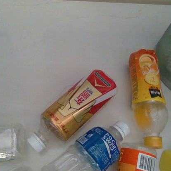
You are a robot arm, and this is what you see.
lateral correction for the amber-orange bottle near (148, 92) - Right 0.13 m.
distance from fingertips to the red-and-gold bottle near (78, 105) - 0.18 m.
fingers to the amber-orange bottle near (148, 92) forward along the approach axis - 0.21 m.
